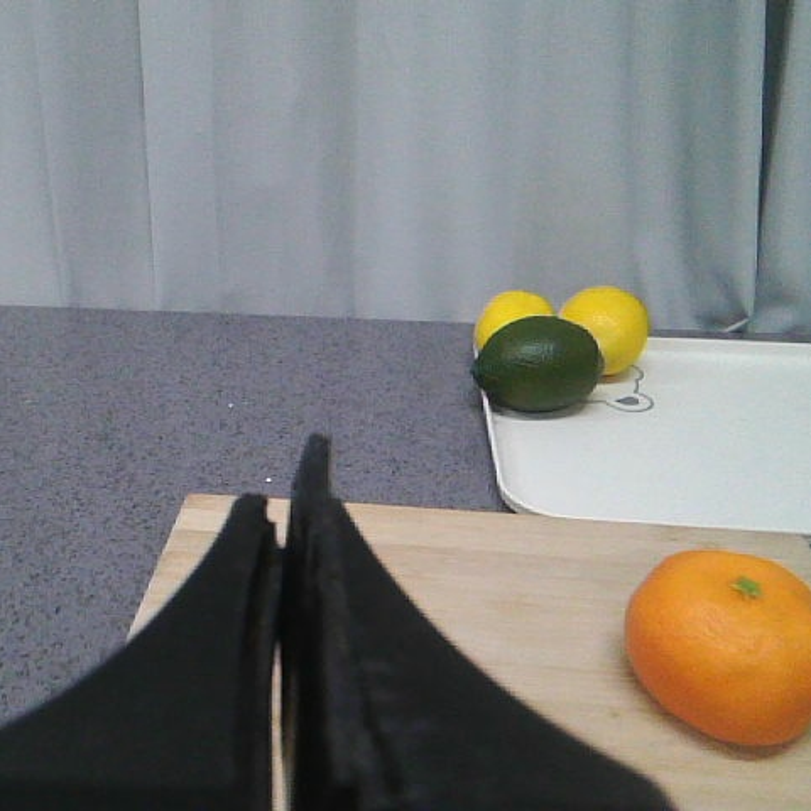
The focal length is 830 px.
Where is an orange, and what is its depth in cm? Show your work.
Pixel: (729, 634)
Edges: (730, 551), (730, 742)
Size in the image = 742 - 551 = 191 px
Physical size ≈ 7.1 cm
Depth = focal length · physical size / size in the image = 830 · 7.1 / 191 = 30.9 cm
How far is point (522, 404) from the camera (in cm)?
57.4
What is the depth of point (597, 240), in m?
0.713
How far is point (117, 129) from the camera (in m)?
0.714
